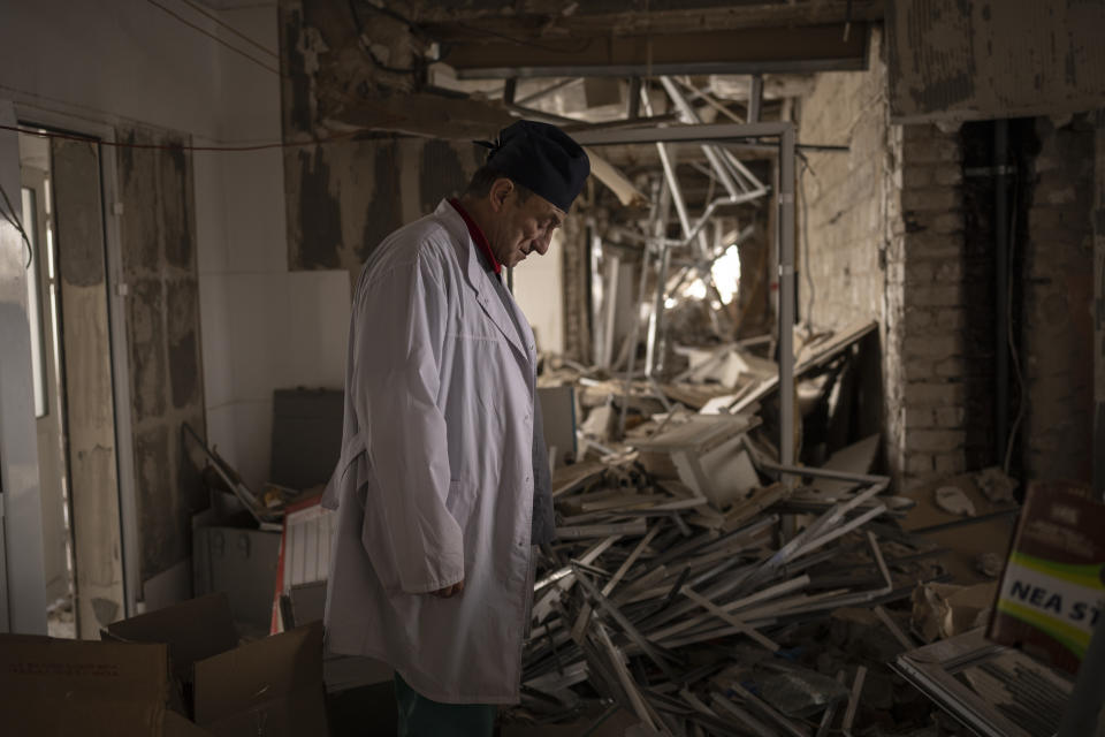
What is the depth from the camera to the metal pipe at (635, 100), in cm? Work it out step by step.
Edges: (636, 75), (633, 119)
Physical size across the view: about 23.7 cm
Size in pixels = sqrt((636 - 633)^2 + (119 - 75)^2) = 44 px
Focal length: about 830 px
Distance = focal length * physical size / size in pixels = 830 * 23.7 / 44 = 447.1 cm
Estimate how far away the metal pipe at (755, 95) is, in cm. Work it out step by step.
Edges: (757, 74), (753, 123)
Physical size across the view: about 27.8 cm
Size in pixels = sqrt((757 - 753)^2 + (123 - 74)^2) = 49 px
Distance = focal length * physical size / size in pixels = 830 * 27.8 / 49 = 470.9 cm
